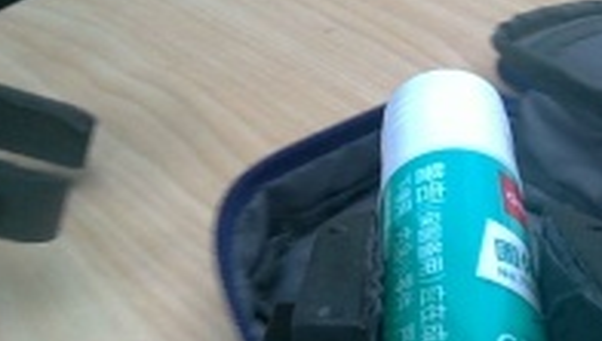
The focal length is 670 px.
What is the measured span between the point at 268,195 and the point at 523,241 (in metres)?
0.121

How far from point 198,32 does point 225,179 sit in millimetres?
117

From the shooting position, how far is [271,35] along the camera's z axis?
346mm

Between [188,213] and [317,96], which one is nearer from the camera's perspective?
[188,213]

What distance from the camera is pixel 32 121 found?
279 mm

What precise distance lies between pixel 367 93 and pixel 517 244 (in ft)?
0.678

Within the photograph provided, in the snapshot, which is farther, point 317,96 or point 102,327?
point 317,96

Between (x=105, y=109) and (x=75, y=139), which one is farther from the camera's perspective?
(x=105, y=109)

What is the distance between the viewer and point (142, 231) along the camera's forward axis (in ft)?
0.872

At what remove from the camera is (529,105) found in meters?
0.226

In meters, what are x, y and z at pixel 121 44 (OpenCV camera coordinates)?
(-0.091, -0.064, 0.371)

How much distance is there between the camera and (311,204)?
224 millimetres

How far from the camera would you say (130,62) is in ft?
1.169

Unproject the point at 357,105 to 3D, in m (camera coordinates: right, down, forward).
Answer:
(0.026, -0.027, 0.292)

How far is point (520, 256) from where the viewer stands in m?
0.093

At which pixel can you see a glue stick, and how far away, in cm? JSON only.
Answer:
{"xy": [462, 321], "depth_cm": 8.3}

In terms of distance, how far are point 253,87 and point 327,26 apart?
0.054 metres

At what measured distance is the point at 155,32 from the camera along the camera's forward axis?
0.373 m
